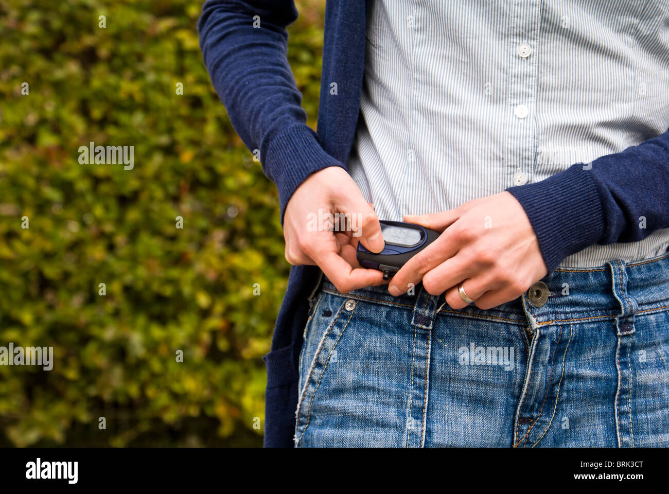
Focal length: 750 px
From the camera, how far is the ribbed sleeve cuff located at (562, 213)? 0.581 meters, roughly.
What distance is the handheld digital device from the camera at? Its depth is about 0.606 meters.
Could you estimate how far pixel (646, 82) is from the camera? Maybe 0.626 meters.
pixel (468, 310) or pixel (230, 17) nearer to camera Pixel (468, 310) is nearer.
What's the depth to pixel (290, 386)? Maybe 0.720 meters.
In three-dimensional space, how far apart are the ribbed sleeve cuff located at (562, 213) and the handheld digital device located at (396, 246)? I'd say 0.133 meters.
